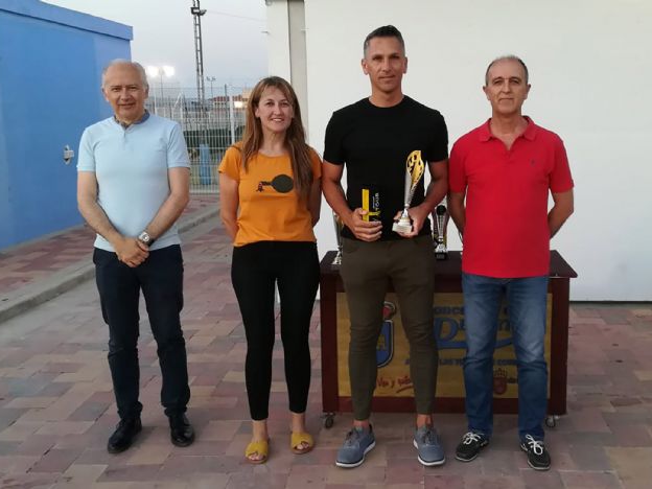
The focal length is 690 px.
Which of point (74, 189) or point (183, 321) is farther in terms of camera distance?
point (74, 189)

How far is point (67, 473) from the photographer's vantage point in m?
3.10

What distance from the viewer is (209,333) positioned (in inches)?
201

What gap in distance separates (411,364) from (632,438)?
116 cm

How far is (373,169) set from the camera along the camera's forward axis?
2857 mm

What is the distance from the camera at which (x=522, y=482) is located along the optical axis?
2904 mm

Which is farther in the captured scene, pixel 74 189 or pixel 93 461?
pixel 74 189

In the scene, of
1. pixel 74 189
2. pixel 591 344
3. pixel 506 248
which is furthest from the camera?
pixel 74 189

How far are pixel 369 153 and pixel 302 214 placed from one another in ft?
1.33

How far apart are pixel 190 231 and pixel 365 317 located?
24.1 ft

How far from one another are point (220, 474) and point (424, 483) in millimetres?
896

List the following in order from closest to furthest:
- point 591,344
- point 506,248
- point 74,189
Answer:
point 506,248 < point 591,344 < point 74,189

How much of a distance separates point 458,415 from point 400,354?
452 millimetres

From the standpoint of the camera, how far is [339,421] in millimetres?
3555

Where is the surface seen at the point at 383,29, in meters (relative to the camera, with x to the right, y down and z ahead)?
(0.24, -0.88, 2.82)

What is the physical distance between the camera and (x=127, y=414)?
337cm

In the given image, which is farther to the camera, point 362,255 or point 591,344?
point 591,344

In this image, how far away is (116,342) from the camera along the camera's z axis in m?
3.24

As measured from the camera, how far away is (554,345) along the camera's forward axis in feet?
11.1

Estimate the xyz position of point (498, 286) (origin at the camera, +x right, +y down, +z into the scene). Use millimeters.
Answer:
(748, 183, 2967)

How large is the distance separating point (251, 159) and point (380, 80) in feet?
2.09

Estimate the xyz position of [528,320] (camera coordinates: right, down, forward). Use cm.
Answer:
(87, 33, 296)

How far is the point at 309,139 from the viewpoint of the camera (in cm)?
552
